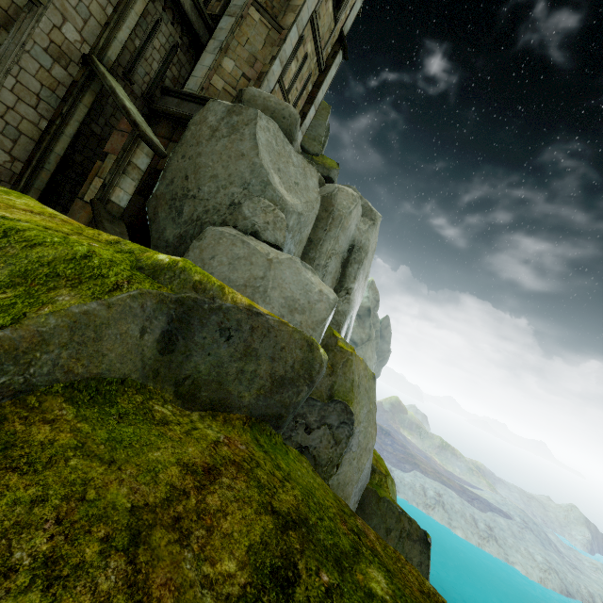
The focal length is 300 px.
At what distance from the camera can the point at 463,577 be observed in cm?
3500

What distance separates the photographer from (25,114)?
8180 millimetres

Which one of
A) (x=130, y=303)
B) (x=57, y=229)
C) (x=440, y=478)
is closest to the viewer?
(x=130, y=303)

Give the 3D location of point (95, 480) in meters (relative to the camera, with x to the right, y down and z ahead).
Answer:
(-1.04, 0.90, 1.53)

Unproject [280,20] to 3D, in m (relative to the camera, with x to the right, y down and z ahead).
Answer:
(-0.90, -11.89, 12.75)

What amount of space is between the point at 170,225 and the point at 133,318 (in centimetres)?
802

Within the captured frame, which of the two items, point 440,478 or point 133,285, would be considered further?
point 440,478

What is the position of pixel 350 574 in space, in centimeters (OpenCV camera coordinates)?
(33, 181, 200)

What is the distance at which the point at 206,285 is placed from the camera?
9.73 ft

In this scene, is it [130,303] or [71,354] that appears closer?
[71,354]

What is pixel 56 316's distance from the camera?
183cm

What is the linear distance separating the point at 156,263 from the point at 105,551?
2.17 m

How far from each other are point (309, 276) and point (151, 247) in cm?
522

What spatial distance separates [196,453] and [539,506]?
333 feet

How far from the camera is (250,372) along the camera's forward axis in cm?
307

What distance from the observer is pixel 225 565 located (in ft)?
5.01

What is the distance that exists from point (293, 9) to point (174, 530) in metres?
17.5

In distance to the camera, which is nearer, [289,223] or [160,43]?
[289,223]

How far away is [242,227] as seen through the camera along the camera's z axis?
8.48 meters

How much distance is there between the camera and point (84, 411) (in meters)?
1.89

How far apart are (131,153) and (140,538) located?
8816 millimetres

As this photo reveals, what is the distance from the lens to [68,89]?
8750mm

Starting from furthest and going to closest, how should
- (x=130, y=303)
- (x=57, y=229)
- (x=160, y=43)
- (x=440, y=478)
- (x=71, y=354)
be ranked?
1. (x=440, y=478)
2. (x=160, y=43)
3. (x=57, y=229)
4. (x=130, y=303)
5. (x=71, y=354)
